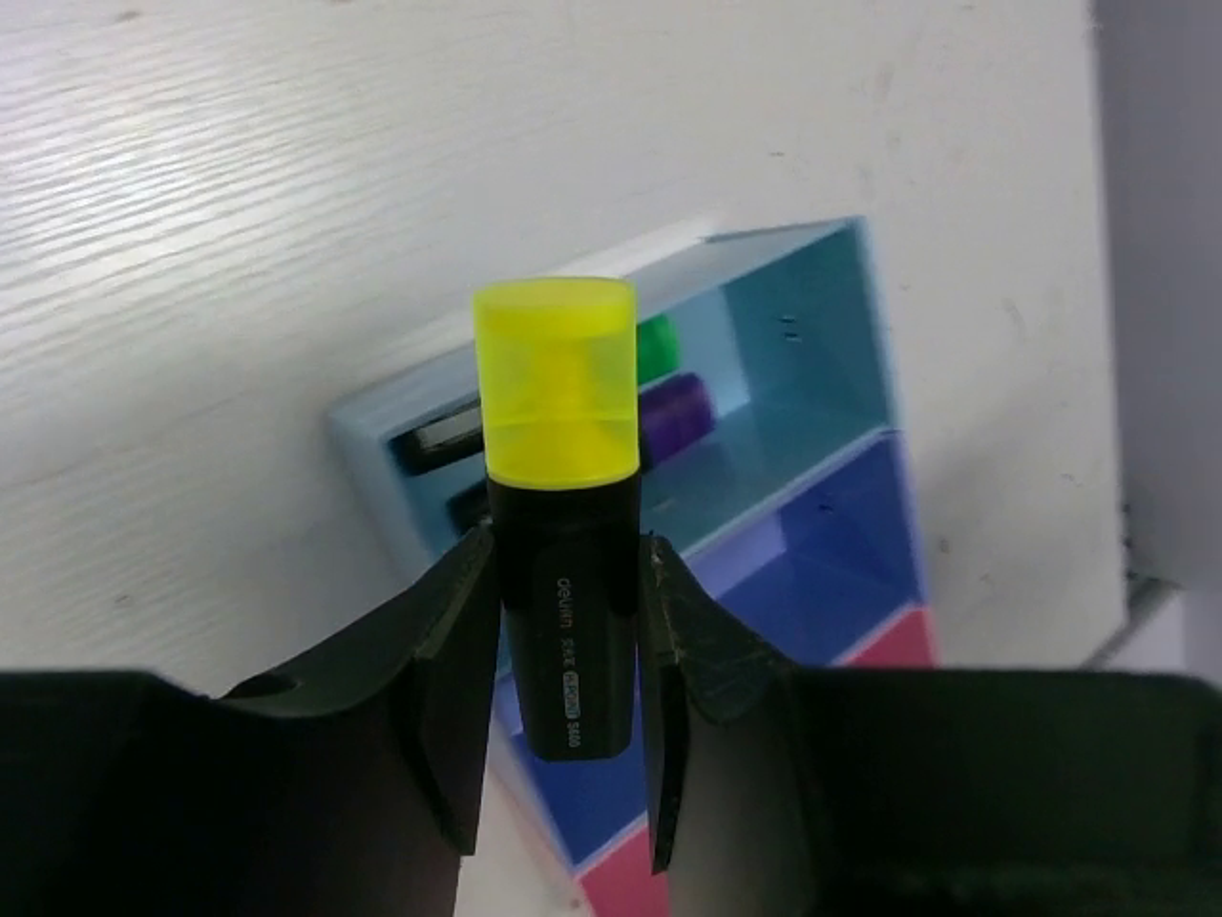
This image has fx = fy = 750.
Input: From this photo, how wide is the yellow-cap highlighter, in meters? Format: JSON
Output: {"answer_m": 0.026}
